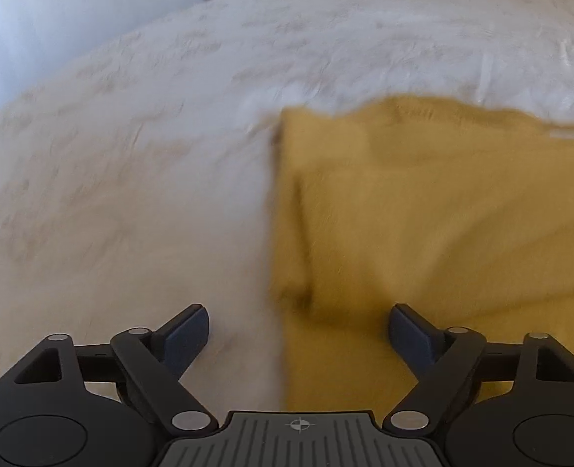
point <96, 64> camera distance	49.5 centimetres.
which nearer point <102, 448> or point <335, 67>	Point <102, 448>.
distant one of point <259, 299>, point <345, 58>	Point <345, 58>.
closest to lens, point <319, 57> or point <387, 169>	Point <387, 169>.
